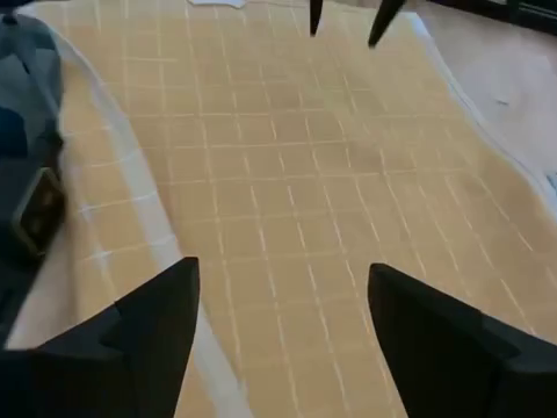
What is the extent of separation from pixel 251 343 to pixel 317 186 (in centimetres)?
13.5

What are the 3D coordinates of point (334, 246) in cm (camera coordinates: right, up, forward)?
(4.1, -2.8, 28.2)

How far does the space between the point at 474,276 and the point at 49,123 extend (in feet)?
1.133

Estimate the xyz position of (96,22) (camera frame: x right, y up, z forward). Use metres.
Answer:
(-0.170, 0.175, 0.337)

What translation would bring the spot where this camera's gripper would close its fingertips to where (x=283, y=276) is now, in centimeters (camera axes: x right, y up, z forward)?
(0.1, -2.8, 15.0)

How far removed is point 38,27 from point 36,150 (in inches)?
5.52

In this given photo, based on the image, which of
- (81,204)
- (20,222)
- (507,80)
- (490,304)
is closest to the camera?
(20,222)

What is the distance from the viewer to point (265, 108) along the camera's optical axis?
335 mm

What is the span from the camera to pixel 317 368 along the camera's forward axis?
234 millimetres

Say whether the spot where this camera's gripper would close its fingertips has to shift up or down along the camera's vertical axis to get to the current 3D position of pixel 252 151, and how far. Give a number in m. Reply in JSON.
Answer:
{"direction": "up", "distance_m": 0.066}

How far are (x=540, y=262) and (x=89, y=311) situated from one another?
0.341 meters

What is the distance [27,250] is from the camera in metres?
0.208

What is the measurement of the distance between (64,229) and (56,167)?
0.047 meters

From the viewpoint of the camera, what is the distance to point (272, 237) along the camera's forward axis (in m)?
0.272

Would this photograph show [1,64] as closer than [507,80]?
Yes

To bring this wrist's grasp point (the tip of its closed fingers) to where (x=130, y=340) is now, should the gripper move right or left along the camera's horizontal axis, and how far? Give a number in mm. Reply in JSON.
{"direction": "left", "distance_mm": 26}

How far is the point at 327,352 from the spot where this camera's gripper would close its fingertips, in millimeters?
153

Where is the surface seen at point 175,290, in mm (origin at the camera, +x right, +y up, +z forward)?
(-22, -18, 80)

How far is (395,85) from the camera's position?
40.0cm

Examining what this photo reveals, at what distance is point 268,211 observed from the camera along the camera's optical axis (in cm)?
28.2

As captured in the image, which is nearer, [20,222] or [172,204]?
[20,222]

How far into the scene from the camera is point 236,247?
26.0 cm

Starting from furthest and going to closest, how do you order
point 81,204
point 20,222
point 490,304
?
1. point 490,304
2. point 81,204
3. point 20,222

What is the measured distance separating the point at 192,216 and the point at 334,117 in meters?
0.170

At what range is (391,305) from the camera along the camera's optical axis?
0.093 metres

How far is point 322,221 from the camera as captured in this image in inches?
11.41

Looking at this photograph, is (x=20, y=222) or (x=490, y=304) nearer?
(x=20, y=222)
